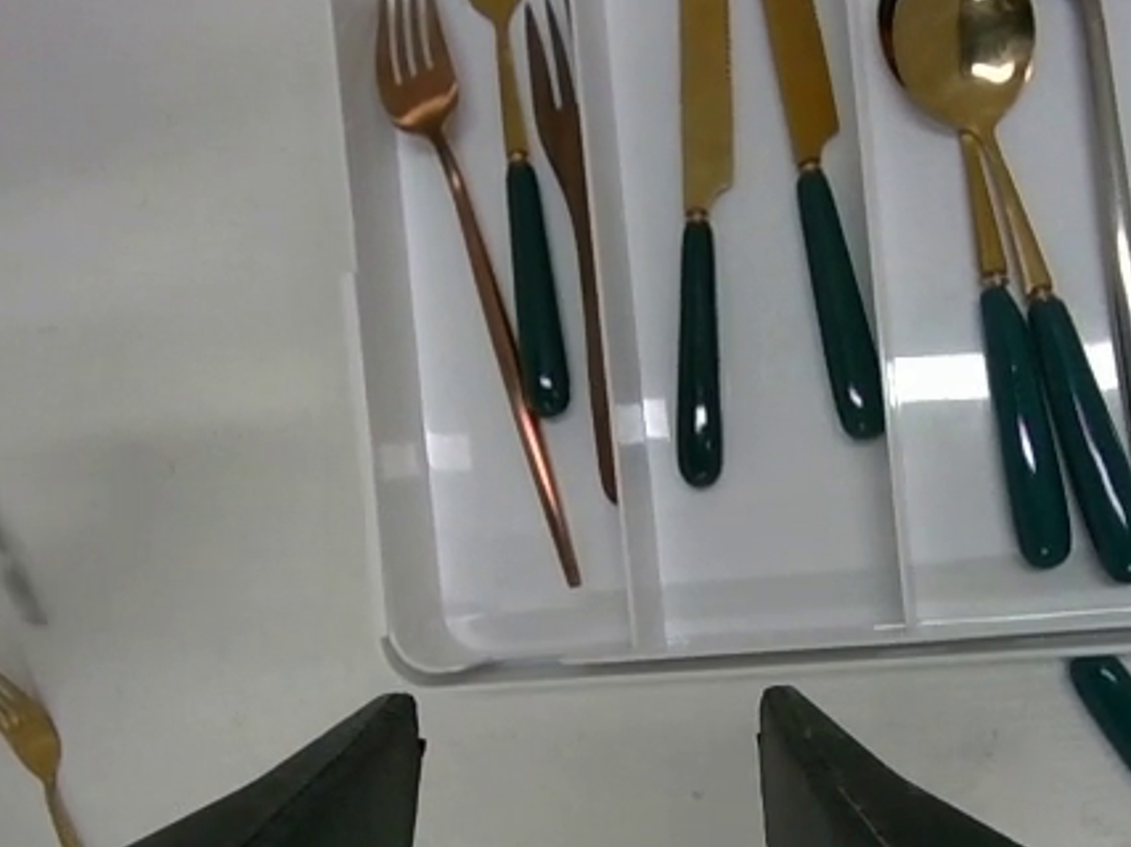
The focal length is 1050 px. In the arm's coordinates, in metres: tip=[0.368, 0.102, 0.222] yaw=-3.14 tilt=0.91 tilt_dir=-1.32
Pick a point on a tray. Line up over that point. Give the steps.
Tray: at (833, 636)
Spot straight below the gripper: (795, 634)
Gap right in the picture ≈ 0.011 m
Gap up in the picture ≈ 0.000 m
Picture right, in the arm's axes = (cos(yaw), sin(yaw)) = (cos(-3.14), sin(-3.14)) = (-1.000, -0.002)
Picture up, in the arm's axes = (-sin(yaw), cos(yaw)) = (0.002, -1.000)
Move = gap right × picture right + gap up × picture up = 0.011 × (-1.000, -0.002) + 0.000 × (0.002, -1.000) = (-0.011, 0.000) m
New position = tip + move = (0.368, 0.102) + (-0.011, 0.000) = (0.357, 0.102) m
Distance to move = √((-0.011)² + 0.000²) = 0.011 m
Already lined up (within 0.02 m)? 0.011 < 0.02, so yes
